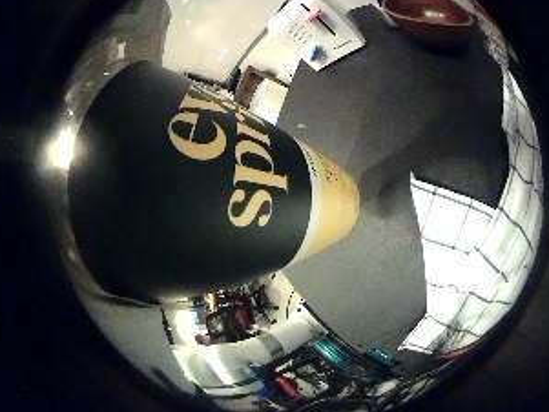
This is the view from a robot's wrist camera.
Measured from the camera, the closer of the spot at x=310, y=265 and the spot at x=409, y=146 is the spot at x=409, y=146.
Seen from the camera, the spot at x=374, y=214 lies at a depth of 18.1 centimetres.
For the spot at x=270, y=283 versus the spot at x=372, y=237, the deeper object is the spot at x=270, y=283.
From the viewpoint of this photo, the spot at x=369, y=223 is 18.9 centimetres away.
